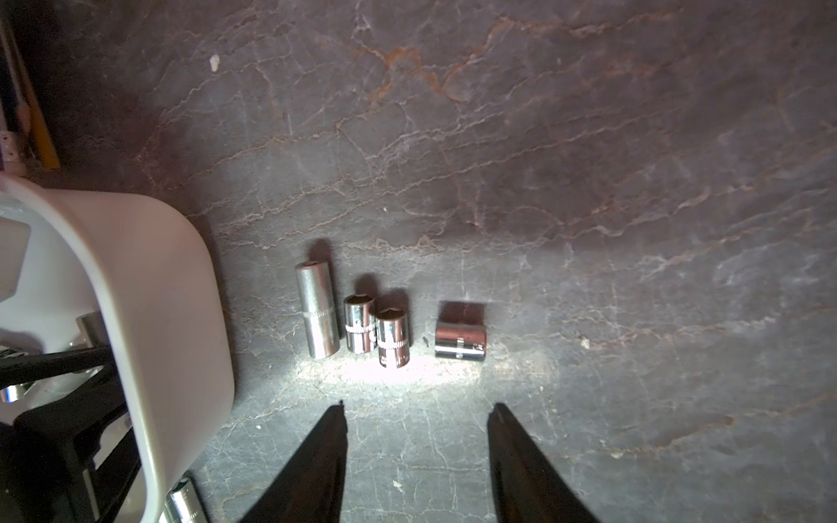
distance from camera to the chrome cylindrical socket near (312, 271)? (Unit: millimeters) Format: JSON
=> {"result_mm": 149}
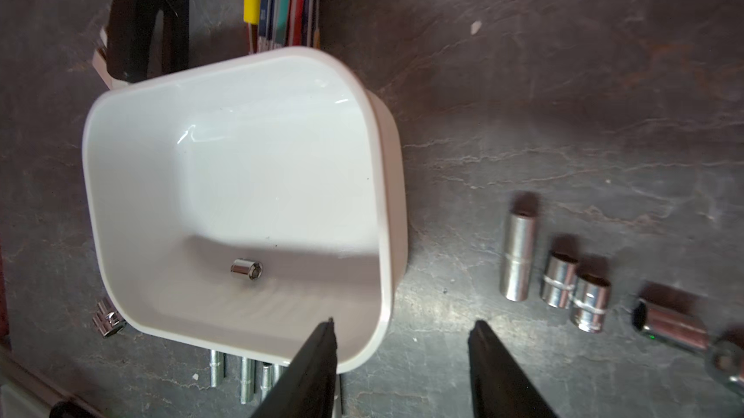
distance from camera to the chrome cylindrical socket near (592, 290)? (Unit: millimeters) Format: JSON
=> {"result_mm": 156}
